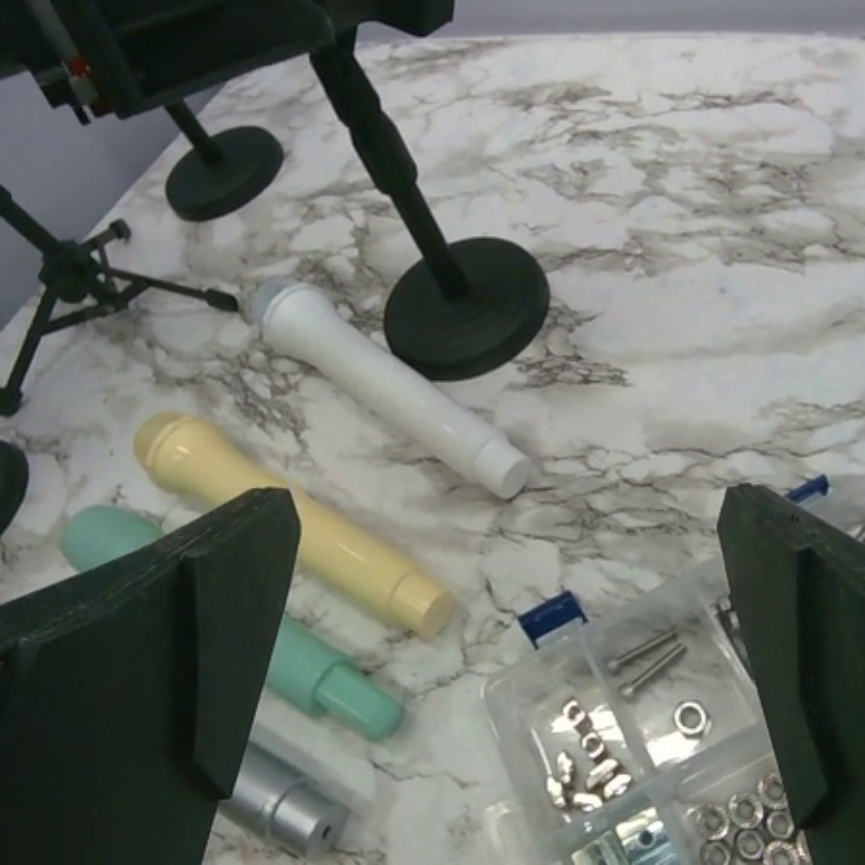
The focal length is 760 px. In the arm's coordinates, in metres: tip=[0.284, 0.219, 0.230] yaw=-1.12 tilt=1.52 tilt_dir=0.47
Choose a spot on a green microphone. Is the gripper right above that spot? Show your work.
Green microphone: pixel (316, 677)
Where the gripper would land: (664, 749)
Offset right in the image: about -0.153 m
Offset up in the image: about 0.035 m
Image right, in the arm's axes = (cos(yaw), sin(yaw)) = (cos(-1.12), sin(-1.12)) = (0.436, -0.900)
Image up, in the arm's axes = (-sin(yaw), cos(yaw)) = (0.900, 0.436)
Move = offset right * image right + offset up * image up = -0.153 * (0.436, -0.900) + 0.035 * (0.900, 0.436) = (-0.035, 0.153) m
Goal = tip + move = (0.284, 0.219) + (-0.035, 0.153) = (0.249, 0.372) m
Length of the move = sqrt((-0.035)^2 + 0.153^2) = 0.157 m
Lined up (within 0.02 m)? 0.157 >= 0.02, so no
